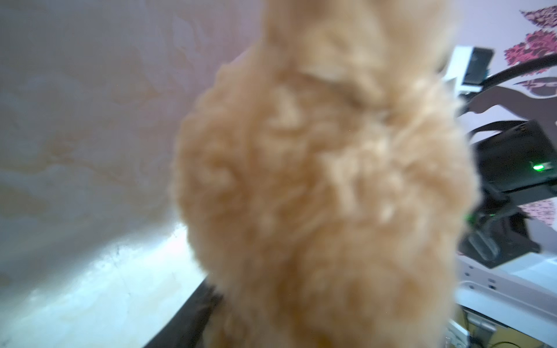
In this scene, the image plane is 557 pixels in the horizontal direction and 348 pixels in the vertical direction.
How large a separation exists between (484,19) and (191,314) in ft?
2.464

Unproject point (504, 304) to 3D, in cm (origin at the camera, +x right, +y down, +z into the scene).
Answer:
(32.7, 19.2, 28.6)

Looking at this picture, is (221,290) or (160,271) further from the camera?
(160,271)

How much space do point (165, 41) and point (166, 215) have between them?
0.327 feet

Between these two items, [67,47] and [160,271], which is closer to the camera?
[67,47]

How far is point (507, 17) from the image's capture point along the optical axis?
442 mm

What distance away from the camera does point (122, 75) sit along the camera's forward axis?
0.332 ft

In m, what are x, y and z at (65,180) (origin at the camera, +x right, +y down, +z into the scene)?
(-0.100, 0.007, 0.090)

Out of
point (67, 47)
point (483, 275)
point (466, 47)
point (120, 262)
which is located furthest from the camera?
point (483, 275)

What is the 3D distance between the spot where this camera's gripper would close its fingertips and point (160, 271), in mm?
86

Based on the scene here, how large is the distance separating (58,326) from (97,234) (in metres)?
0.041

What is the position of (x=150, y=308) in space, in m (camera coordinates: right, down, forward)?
(-0.084, 0.086, 0.125)

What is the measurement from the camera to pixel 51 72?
0.083 metres

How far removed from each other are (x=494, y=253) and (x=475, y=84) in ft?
0.661

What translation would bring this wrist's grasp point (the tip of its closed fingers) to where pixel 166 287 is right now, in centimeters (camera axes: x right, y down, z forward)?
(-7.7, 2.6, 3.7)

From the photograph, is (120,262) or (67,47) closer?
(67,47)

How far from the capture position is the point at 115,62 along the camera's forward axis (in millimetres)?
99

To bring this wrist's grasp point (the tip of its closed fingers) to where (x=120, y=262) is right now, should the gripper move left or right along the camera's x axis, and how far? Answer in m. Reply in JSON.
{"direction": "left", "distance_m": 0.090}

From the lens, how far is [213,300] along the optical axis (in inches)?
2.46

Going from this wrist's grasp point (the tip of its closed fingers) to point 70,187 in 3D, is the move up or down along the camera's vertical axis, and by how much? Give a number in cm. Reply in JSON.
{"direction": "up", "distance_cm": 4.1}

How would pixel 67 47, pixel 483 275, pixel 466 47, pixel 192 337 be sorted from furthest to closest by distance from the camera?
pixel 483 275 → pixel 466 47 → pixel 67 47 → pixel 192 337

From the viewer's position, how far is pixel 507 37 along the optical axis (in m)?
0.447

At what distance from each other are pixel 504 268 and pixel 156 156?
0.423 meters

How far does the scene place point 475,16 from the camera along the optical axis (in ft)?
1.546

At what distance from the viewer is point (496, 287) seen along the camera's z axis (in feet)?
0.979

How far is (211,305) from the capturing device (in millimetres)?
62
